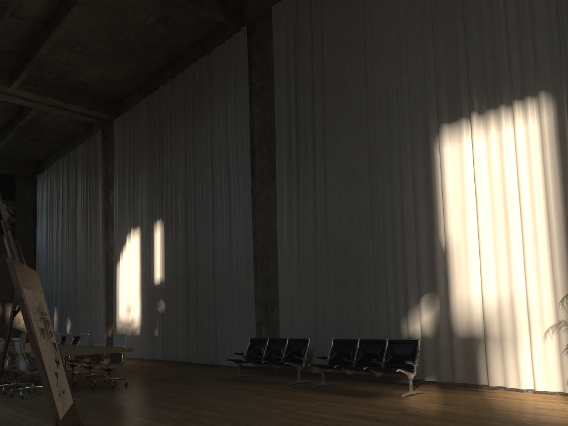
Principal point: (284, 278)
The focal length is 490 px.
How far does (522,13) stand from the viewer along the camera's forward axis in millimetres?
7419

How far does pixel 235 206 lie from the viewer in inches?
490

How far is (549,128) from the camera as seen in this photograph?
23.3 ft

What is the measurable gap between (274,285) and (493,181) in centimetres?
550

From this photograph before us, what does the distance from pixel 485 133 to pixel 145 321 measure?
11.5 meters

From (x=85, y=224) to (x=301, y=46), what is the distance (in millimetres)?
12246

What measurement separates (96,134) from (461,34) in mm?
15006

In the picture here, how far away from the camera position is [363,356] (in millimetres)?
8348

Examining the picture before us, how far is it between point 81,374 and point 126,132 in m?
9.62

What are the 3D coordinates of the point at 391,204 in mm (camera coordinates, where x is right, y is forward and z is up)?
(1999, 9032, 1370)

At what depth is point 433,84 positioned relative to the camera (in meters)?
8.53

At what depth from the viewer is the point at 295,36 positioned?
435 inches

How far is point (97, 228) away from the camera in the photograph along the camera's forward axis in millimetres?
18607

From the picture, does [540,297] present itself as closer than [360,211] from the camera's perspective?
Yes

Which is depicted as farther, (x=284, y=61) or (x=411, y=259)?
(x=284, y=61)

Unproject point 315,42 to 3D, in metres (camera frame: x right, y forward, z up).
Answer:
(0.69, 10.61, 5.14)

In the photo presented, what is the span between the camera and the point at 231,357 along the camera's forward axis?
12.3 m

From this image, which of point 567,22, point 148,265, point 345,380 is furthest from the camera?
point 148,265

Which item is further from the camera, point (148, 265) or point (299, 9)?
point (148, 265)

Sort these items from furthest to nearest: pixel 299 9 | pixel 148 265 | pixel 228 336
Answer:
pixel 148 265 > pixel 228 336 > pixel 299 9

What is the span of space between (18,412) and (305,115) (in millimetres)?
7947

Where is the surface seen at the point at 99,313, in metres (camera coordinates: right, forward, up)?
(-6.92, 18.23, -1.30)

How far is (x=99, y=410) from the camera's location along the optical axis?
6.89 m
